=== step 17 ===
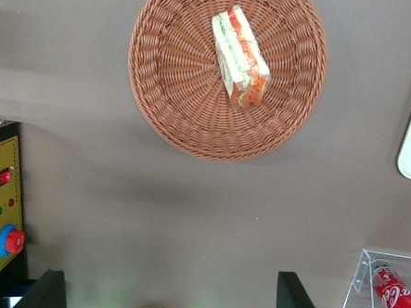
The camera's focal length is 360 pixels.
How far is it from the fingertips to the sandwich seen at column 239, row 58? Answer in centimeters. The sandwich seen at column 239, row 58 is 36.6cm away.
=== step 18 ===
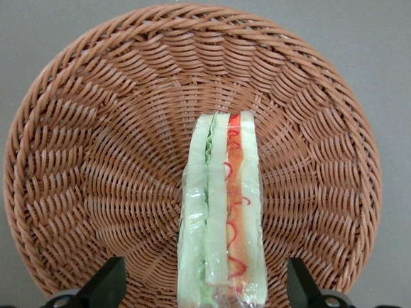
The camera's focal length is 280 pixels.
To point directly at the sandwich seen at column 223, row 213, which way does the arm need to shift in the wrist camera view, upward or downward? It has to go up to point at the sandwich seen at column 223, row 213.
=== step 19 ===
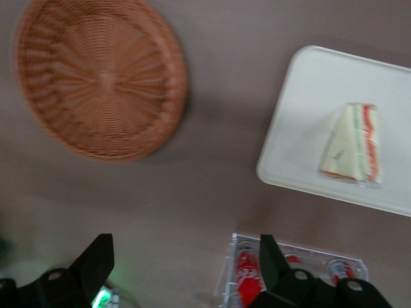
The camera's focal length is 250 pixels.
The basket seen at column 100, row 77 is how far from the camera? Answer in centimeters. Approximately 45.5cm.
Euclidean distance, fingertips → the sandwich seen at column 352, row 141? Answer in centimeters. I'd put it at 36.0cm.
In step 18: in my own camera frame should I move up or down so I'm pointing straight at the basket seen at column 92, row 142 Up in the wrist-cam view.
